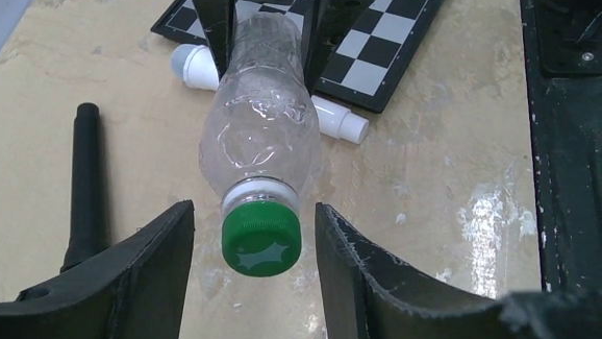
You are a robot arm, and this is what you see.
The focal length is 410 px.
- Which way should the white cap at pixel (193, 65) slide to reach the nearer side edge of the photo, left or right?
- left
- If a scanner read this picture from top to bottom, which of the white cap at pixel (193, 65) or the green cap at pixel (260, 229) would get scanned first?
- the white cap
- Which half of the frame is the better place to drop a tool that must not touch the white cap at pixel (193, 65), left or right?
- right
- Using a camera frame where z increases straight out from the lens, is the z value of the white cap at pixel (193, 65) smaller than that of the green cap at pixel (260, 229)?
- no
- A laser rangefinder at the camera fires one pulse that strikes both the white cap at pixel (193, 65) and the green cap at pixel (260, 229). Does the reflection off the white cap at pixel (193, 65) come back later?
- yes
